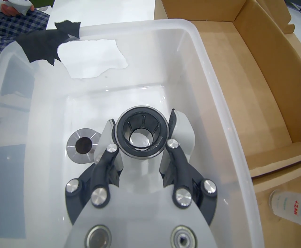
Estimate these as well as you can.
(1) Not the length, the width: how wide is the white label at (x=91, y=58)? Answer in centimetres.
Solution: 7.0 cm.
